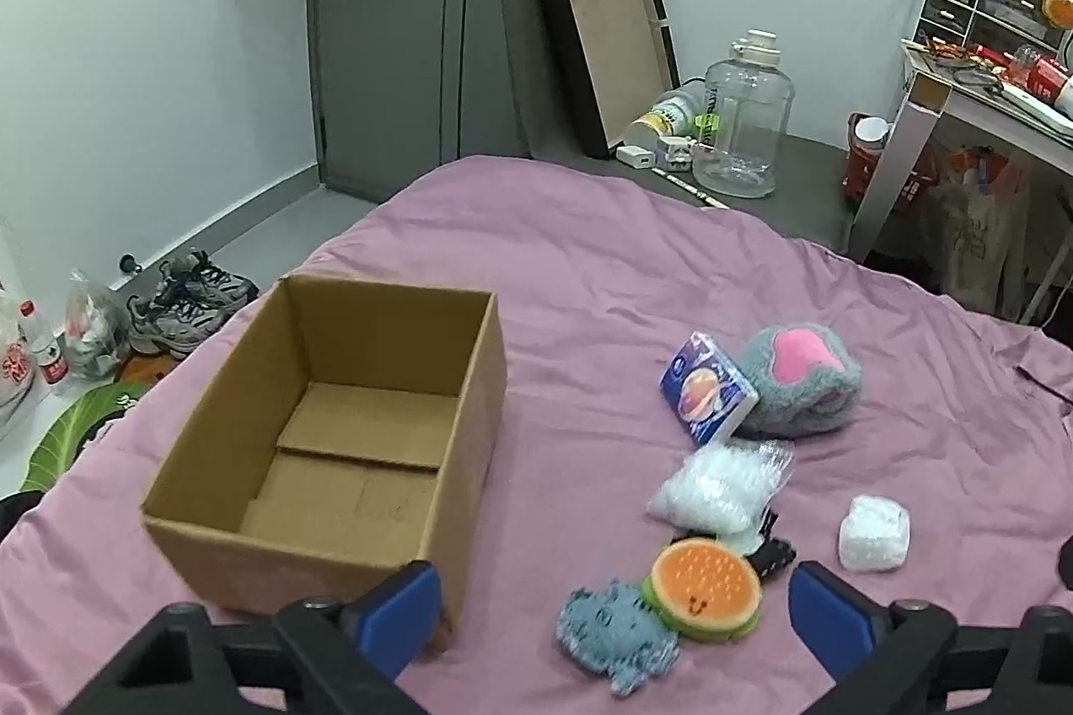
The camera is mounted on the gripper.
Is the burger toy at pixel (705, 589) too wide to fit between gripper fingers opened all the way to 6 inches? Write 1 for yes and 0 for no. 0
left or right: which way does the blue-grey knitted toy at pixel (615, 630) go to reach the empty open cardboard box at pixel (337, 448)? Left.
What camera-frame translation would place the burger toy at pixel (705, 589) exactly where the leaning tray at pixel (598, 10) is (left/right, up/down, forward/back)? Left by 2.9 inches, up by 27.9 inches, forward by 19.7 inches.
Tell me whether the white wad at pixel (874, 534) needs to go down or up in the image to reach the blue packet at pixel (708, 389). Up.
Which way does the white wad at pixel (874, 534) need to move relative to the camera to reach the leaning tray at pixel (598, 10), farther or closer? Farther.
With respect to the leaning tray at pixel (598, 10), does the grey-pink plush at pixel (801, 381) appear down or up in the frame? Down.
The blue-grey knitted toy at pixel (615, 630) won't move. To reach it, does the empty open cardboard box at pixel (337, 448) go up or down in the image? Down.
